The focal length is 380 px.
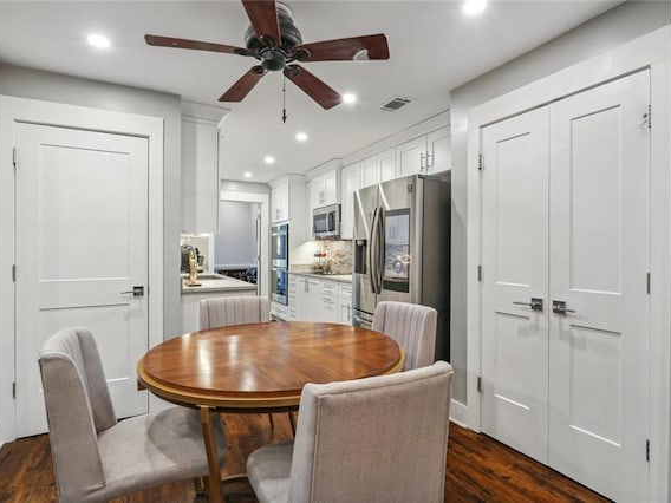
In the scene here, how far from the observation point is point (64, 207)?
102 inches

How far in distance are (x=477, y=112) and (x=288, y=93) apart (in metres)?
1.36

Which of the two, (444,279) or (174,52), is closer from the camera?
(174,52)

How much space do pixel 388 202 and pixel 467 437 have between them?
6.07 feet

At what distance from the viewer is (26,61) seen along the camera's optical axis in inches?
94.1

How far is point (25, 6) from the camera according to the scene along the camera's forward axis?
6.02 feet

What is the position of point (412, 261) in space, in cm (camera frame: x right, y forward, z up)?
(60, 294, -8)

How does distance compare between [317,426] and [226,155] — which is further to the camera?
[226,155]

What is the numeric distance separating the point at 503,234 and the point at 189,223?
7.79 ft

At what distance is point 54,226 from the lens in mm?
2576

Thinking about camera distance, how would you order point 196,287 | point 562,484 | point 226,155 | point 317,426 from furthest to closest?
point 226,155
point 196,287
point 562,484
point 317,426

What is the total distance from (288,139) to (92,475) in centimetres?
350

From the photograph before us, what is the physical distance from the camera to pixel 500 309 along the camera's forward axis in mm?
2479

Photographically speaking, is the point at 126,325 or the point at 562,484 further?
the point at 126,325

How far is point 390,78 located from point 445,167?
3.33 ft

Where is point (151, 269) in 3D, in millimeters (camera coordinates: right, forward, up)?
(-1367, 2828, -136)

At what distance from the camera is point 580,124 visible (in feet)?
6.68

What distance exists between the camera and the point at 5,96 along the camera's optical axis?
241 cm

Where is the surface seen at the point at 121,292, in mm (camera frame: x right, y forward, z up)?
(-1558, 2760, -296)

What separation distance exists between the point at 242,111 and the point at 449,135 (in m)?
1.78

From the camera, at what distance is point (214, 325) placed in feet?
8.21

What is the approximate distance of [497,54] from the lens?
231 cm

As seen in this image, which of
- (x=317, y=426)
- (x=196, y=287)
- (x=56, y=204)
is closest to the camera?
(x=317, y=426)
